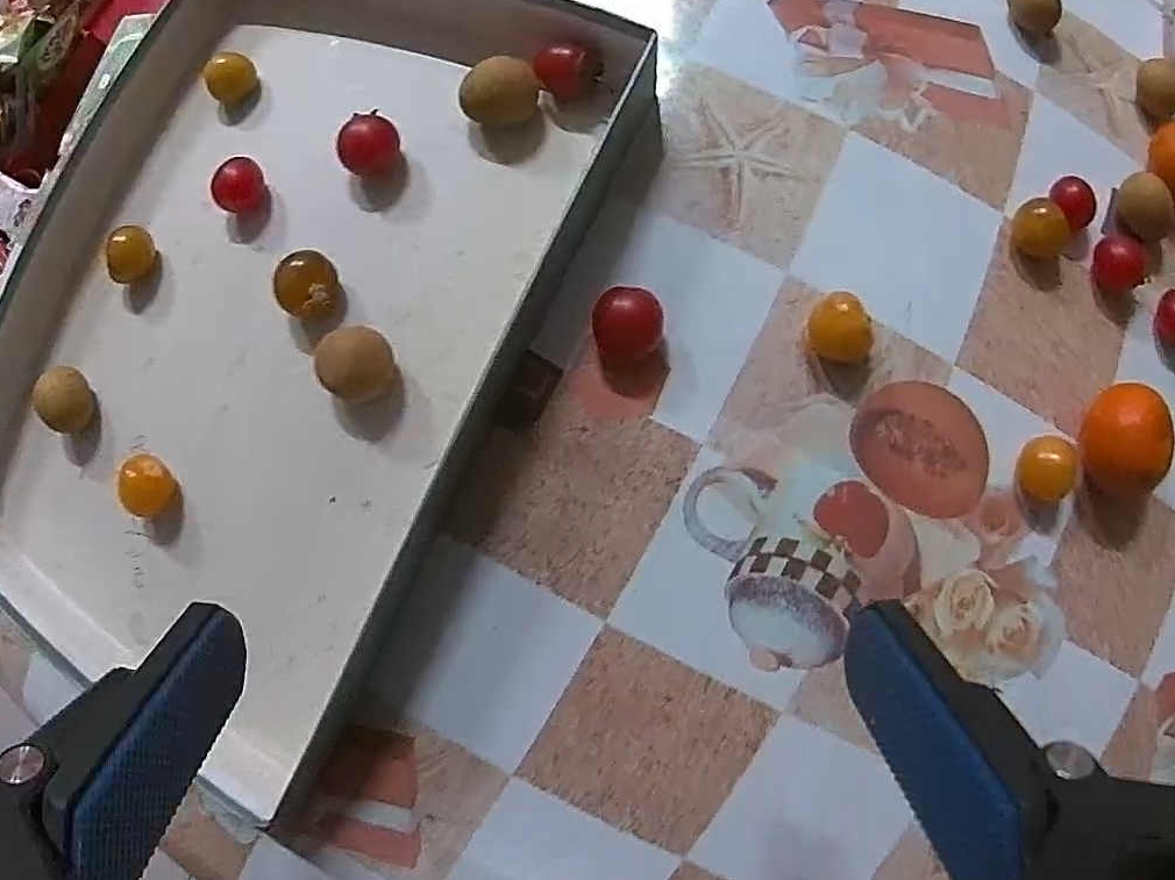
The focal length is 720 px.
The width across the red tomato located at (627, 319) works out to 0.9 inches.
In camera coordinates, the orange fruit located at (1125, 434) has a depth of 6.8 inches.
